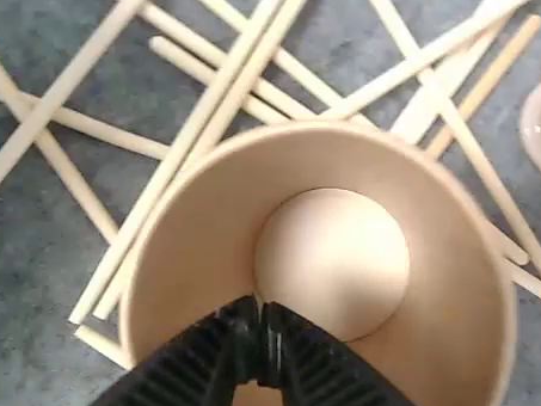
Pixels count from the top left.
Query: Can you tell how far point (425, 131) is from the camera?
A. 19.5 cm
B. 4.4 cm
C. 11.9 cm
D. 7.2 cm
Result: A
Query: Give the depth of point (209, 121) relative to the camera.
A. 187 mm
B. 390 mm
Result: A
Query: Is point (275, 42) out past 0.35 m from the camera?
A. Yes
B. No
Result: B
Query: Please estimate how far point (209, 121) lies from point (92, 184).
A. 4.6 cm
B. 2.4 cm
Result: A
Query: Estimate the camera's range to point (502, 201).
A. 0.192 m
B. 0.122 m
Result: A
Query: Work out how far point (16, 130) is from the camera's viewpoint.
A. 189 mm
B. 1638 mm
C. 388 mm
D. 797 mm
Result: A
